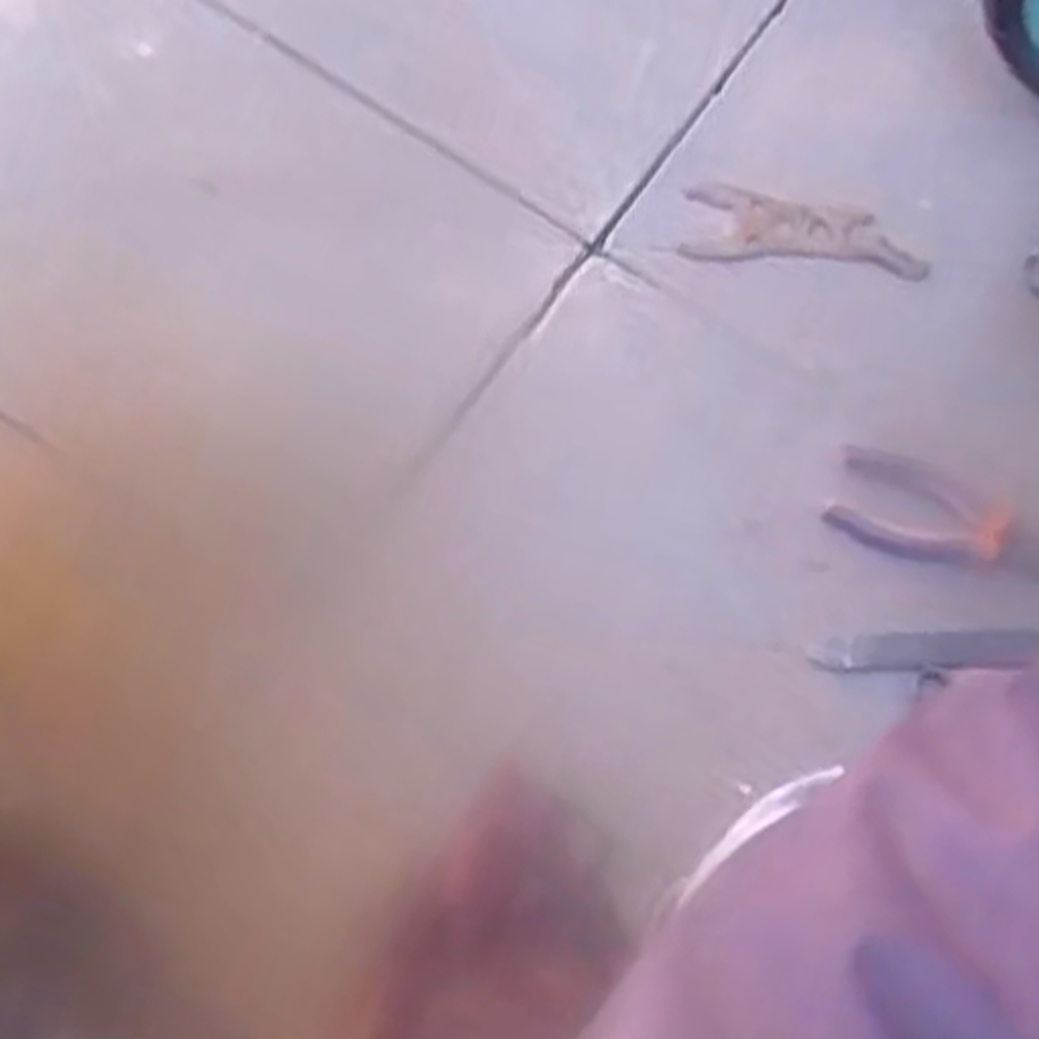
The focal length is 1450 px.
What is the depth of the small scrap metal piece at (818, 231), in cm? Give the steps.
Edge pixels: (677, 247), (930, 269)
True size ≈ 16.2 cm
Size in the image = √((930 − 677)² + (269 − 247)²) = 254 px
Distance = focal length × true size ÷ size in the image = 1450 × 16.2 ÷ 254 = 92.5 cm
